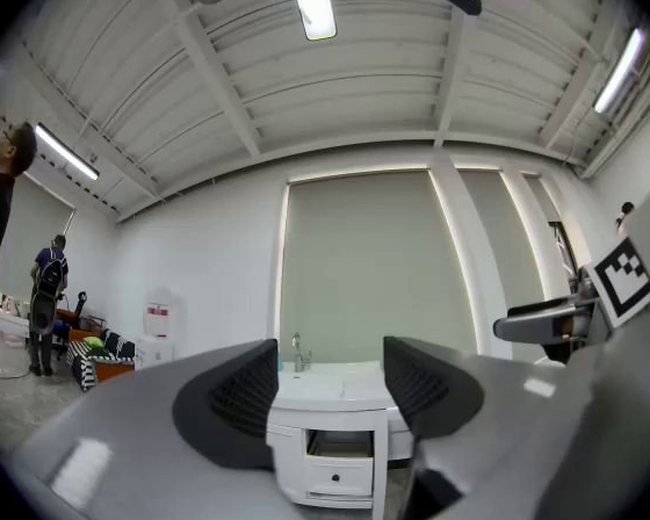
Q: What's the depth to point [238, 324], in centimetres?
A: About 121 centimetres.
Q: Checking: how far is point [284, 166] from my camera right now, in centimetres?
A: 169 centimetres.
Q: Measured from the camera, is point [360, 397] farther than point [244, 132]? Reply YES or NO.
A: NO
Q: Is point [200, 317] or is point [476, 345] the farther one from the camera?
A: Point [200, 317] is the farther one.
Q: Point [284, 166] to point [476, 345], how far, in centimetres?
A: About 237 centimetres.
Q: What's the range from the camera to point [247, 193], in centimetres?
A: Roughly 165 centimetres from the viewpoint.
